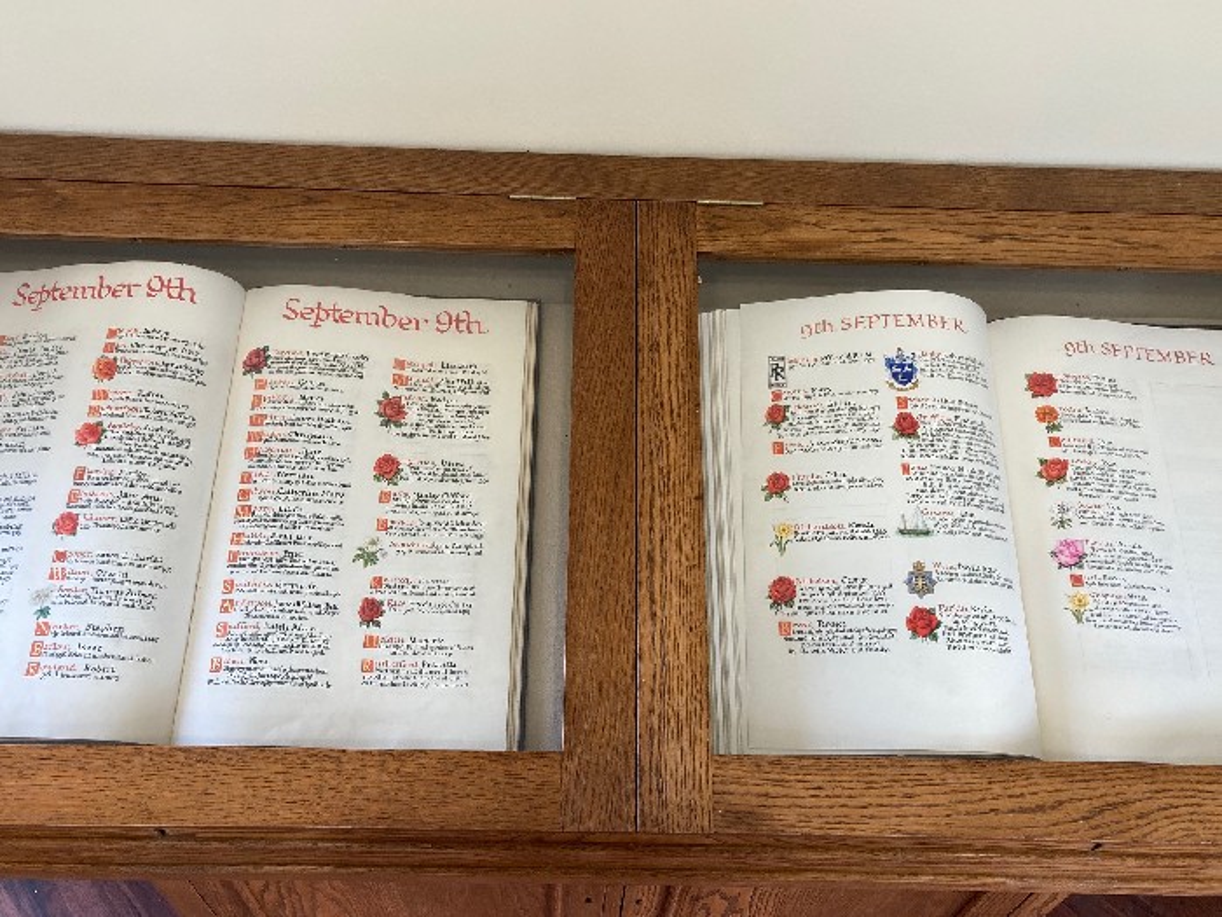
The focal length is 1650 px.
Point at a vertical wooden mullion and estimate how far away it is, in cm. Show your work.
Pixel: (603, 526)
Edge pixels: (597, 830), (608, 201)
Apparent size = √((608 - 597)² + (830 - 201)²) = 629 px
Real size ≈ 48.6 cm
Depth = focal length × real size / apparent size = 1650 × 48.6 / 629 = 127.5 cm
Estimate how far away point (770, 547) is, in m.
1.313
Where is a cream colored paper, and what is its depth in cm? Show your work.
Pixel: (863, 544)
Edge pixels: (849, 296), (901, 750)
Apparent size = √((901 - 849)² + (750 - 296)²) = 457 px
Real size ≈ 36.1 cm
Depth = focal length × real size / apparent size = 1650 × 36.1 / 457 = 130.3 cm
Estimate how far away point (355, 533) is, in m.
1.306
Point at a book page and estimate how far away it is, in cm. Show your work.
Pixel: (365, 524)
Edge pixels: (327, 744), (407, 297)
Apparent size = √((407 - 327)² + (744 - 297)²) = 454 px
Real size ≈ 36.0 cm
Depth = focal length × real size / apparent size = 1650 × 36.0 / 454 = 130.8 cm
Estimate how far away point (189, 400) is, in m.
1.343
